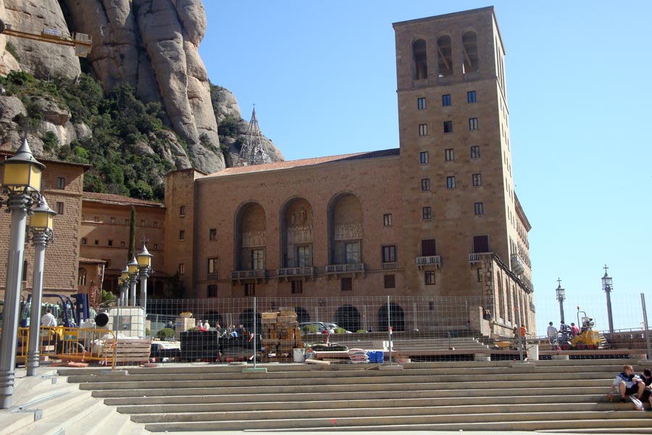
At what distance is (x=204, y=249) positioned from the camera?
53.5 metres

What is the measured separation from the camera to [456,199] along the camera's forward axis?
46469mm

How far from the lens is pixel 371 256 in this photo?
4884cm

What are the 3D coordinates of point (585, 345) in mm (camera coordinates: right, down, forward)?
(8164, 4019, 21594)

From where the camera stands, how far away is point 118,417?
40.9 feet

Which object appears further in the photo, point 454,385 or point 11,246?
point 454,385

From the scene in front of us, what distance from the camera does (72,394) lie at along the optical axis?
12.8m

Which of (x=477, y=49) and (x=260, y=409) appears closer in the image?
(x=260, y=409)

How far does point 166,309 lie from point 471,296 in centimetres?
2205

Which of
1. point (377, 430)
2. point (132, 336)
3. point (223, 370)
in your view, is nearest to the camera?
point (377, 430)

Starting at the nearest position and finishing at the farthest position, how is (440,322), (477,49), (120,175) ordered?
(440,322), (477,49), (120,175)

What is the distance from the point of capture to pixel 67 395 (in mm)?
12266

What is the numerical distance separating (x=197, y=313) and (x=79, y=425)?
31.5 metres

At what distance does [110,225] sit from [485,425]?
47.1 m

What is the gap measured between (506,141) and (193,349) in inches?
1403

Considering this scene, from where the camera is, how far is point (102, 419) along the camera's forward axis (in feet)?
37.8

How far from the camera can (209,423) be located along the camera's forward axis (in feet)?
42.7

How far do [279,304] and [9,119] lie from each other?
32922mm

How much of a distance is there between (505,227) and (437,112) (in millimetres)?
9464

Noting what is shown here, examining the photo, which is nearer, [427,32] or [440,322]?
[440,322]

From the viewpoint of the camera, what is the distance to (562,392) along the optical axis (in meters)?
14.8

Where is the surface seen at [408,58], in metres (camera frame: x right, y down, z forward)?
(6.04, -11.58, 50.03)

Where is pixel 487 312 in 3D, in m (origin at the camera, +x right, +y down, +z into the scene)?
(8.90, 5.20, 37.75)
